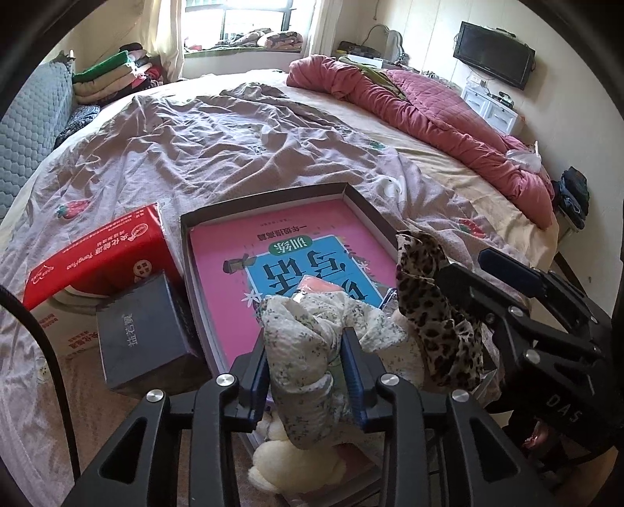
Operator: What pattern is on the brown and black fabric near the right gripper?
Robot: leopard print
Operator: Out of the lilac sheet near (234, 137) and the white floral cloth near (300, 351), which is closer in?
Robot: the white floral cloth
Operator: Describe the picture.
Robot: Black robotic grippers reach over a bed where a shallow box holds a pink book and bundled fabric, with a red box and a dark box beside it.
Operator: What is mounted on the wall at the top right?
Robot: a flat-screen TV
